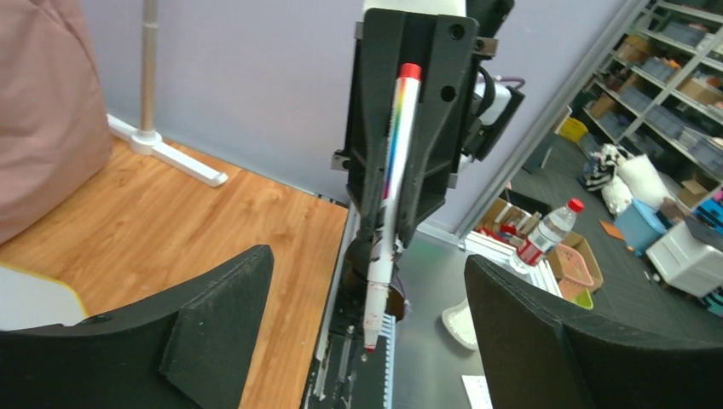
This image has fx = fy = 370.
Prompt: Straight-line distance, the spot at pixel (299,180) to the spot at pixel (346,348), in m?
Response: 0.466 meters

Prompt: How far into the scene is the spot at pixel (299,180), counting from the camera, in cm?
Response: 92.5 centimeters

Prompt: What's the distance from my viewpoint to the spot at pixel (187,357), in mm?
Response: 79 millimeters

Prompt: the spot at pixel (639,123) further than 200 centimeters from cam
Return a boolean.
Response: true

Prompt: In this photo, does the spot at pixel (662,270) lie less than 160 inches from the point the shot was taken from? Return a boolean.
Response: true

